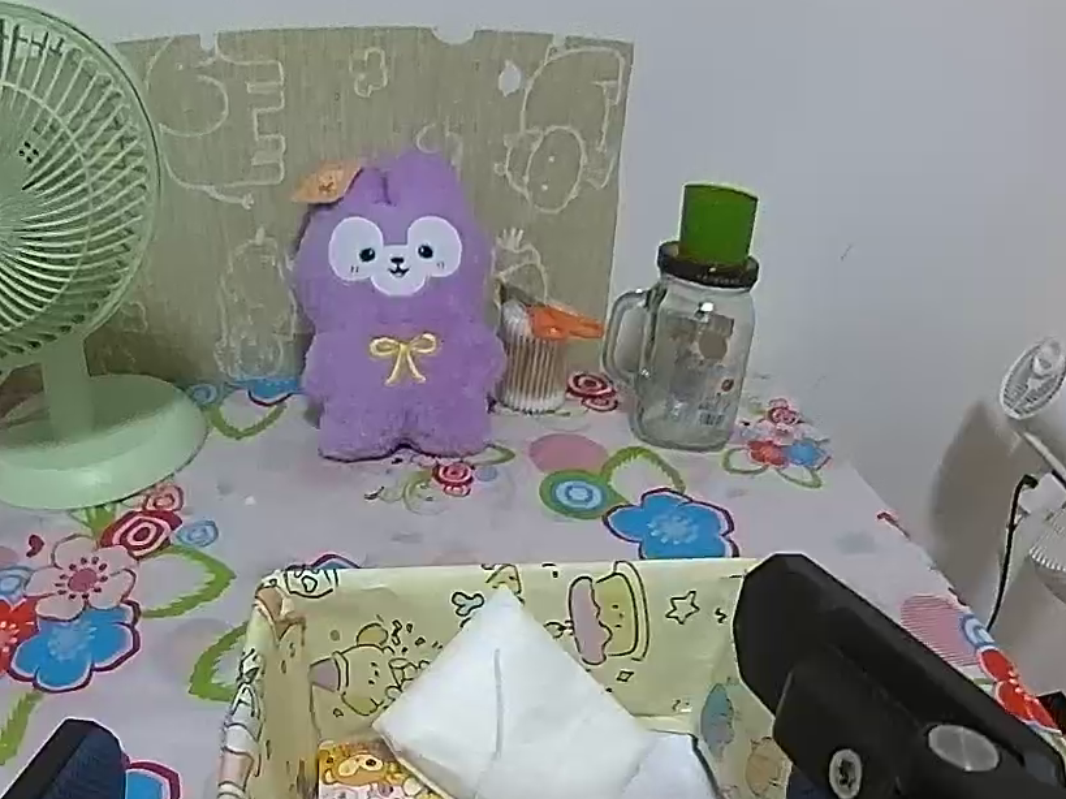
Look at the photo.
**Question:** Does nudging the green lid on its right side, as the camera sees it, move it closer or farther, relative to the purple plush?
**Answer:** closer

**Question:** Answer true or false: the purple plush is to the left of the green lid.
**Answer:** true

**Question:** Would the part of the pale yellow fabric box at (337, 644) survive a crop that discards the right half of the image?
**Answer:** yes

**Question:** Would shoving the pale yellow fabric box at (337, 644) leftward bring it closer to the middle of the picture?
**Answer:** no

